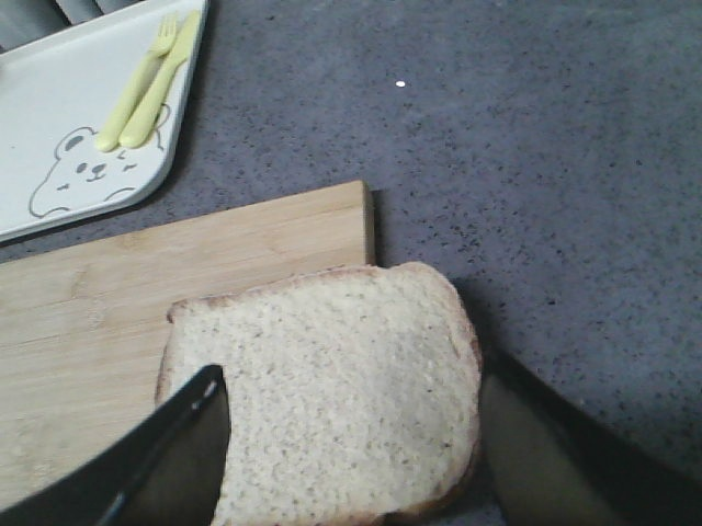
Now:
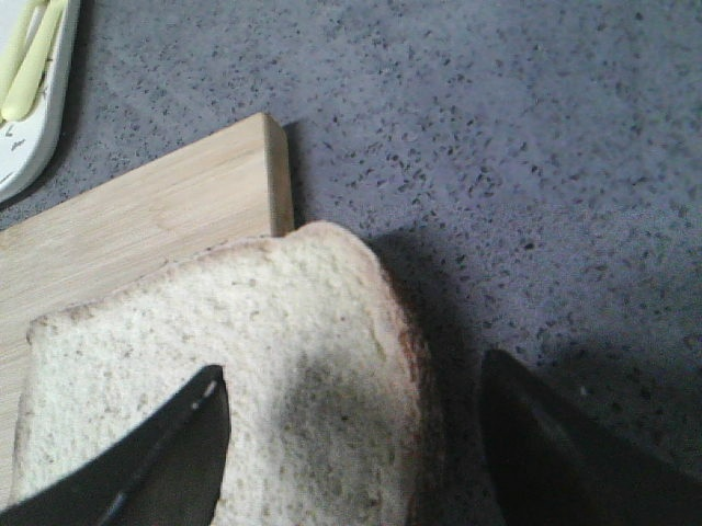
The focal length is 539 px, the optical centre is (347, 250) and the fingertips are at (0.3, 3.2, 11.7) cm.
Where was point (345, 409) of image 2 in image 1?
[429, 385]
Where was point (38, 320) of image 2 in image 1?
[179, 303]
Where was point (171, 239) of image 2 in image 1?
[281, 260]
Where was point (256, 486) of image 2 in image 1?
[361, 429]
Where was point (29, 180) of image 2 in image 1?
[143, 197]
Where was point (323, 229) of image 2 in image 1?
[418, 267]
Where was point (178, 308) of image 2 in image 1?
[302, 307]
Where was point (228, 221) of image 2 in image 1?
[330, 254]
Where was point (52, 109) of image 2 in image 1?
[171, 142]
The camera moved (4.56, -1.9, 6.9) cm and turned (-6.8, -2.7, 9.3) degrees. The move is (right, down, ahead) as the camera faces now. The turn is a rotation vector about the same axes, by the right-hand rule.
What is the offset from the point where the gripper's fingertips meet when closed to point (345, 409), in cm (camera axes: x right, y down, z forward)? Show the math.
Match in image 1: (429, 385)
Lens distortion: small
Without the rotation = (429, 385) rotated by (6.8, 2.7, -9.3) degrees = (469, 303)
Parallax in x = 469 − 345 = 124 px
Pixels from centre = 469 − 347 = 122 px
Depth = (focal length × move right − pixels from centre × move ahead) / parallax = (539 × 4.56 − 122 × 6.9) / 124 = (2457.84 − 841.8) / 124 = 1616.04 / 124 = 13.0 cm
Right of the camera = (x − centre x) × depth / focal length = (345 − 347) × 13.0 / 539 = 0.0 cm
Down from the camera = (y − centre y) × depth / focal length = (409 − 250) × 13.0 / 539 = 3.8 cm
From the fingertips = (right, down, depth) − fingertips = (0.0, 3.8, 13.0) − (0.3, 3.2, 11.7) = (-0.3, 0.6, 1.3) cm
Between the fingers? maybe
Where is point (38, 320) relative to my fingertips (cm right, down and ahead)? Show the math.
Match in image 1: (179, 303)
Lens distortion: small
Without the rotation = (179, 303) rotated by (6.8, 2.7, -9.3) degrees = (213, 263)
Parallax in x = 213 − 38 = 175 px
Pixels from centre = 213 − 347 = -134 px
Depth = (focal length × move right − pixels from centre × move ahead) / parallax = (539 × 4.56 − (-134) × 6.9) / 175 = (2457.84 − (-924.6)) / 175 = 3382.44 / 175 = 19.3 cm
Right of the camera ≈ -10.9 cm
Down from the camera ≈ 2.5 cm
From the fingertips = (right, down, depth) − fingertips = (-10.9, 2.5, 19.3) − (0.3, 3.2, 11.7) = (-11.2, -0.7, 7.6) cm
Between the fingers? no
